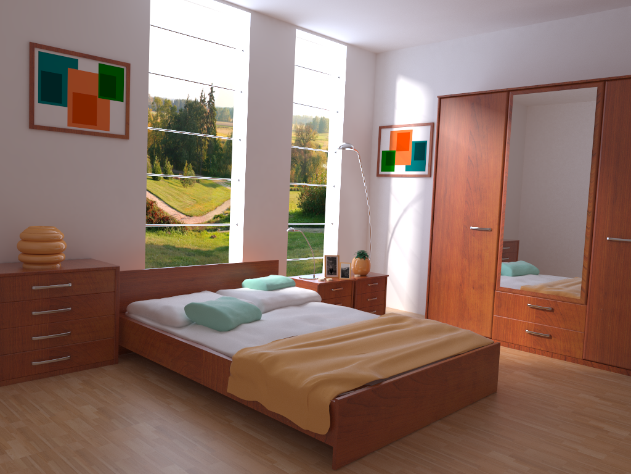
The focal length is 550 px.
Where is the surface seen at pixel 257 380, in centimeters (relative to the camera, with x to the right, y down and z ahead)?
(-27, 67, 254)

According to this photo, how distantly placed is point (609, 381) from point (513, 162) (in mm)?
1674

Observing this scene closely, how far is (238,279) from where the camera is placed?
427cm

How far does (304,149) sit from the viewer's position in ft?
23.7

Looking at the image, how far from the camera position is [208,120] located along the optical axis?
6562 millimetres

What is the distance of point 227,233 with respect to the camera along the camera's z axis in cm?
683

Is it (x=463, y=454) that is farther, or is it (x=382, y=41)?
(x=382, y=41)

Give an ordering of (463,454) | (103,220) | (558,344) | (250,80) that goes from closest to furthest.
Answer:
(463,454) → (103,220) → (558,344) → (250,80)

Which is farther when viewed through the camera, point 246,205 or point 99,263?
point 246,205

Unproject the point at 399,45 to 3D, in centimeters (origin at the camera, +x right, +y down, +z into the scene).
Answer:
(82, -186, 532)

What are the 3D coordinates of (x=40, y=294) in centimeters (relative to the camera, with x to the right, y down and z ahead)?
(-155, 33, 308)

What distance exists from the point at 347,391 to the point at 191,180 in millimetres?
4664

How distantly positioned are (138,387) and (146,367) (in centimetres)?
35

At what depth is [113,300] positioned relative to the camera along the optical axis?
3394mm

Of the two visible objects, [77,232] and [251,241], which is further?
[251,241]

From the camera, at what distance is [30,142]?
335 centimetres

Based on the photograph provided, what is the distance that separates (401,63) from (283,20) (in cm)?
136

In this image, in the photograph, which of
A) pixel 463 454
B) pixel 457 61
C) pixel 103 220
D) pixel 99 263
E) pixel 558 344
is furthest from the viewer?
pixel 457 61

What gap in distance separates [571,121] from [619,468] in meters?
2.41

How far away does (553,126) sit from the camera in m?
3.96

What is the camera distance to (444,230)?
4.61 meters

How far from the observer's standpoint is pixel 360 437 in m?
2.32

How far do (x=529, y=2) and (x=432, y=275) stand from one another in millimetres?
2237
